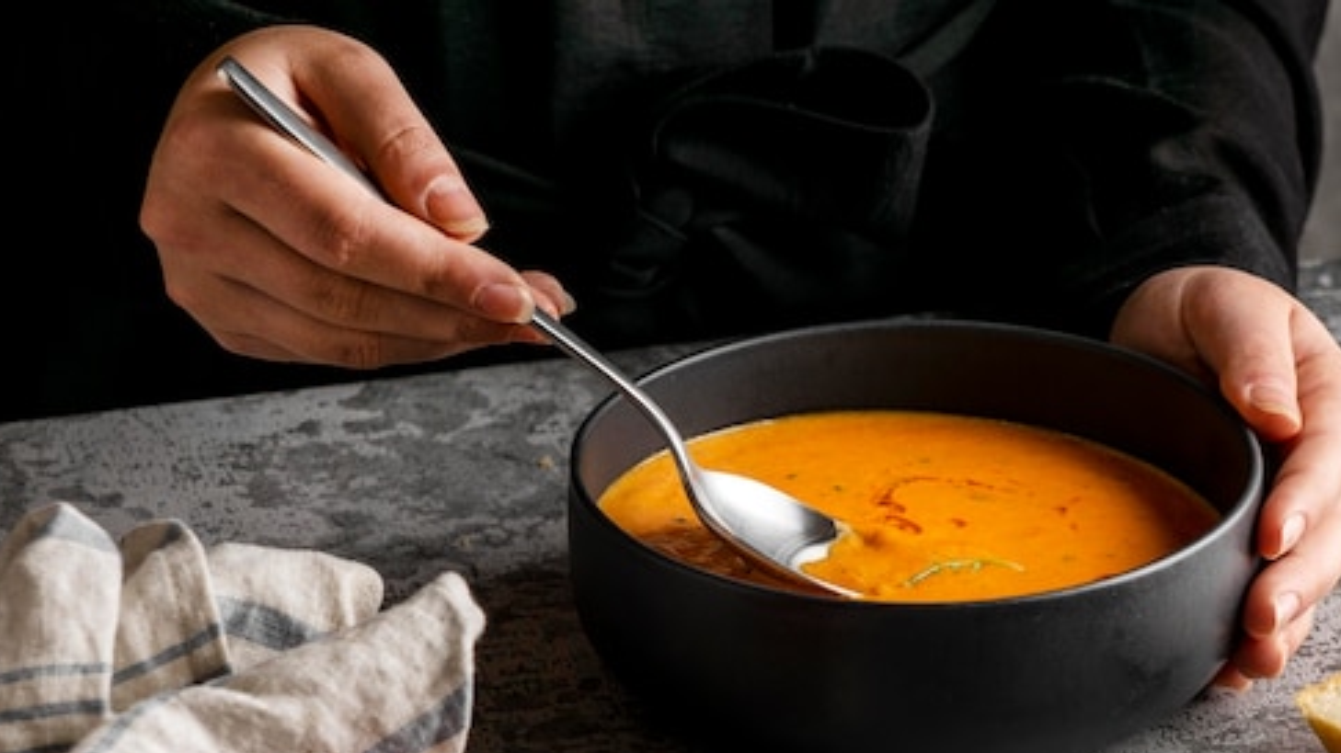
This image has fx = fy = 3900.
The distance separating the spot at pixel (395, 657) and the black ceramic bowl at (922, 652) is roughly 11.8 cm.
The distance from the camera to the spot at pixel (393, 15) exceeds that to the black ceramic bowl at (922, 652) by 32.6 cm.
From the lens, the spot at pixel (230, 511) is about 104.1 cm away.
Of the spot at pixel (478, 56) and the spot at pixel (395, 657), the camera is farther from the spot at pixel (478, 56).
Taking depth into account, the spot at pixel (230, 511) and the spot at pixel (478, 56) are 21.1 cm apart.
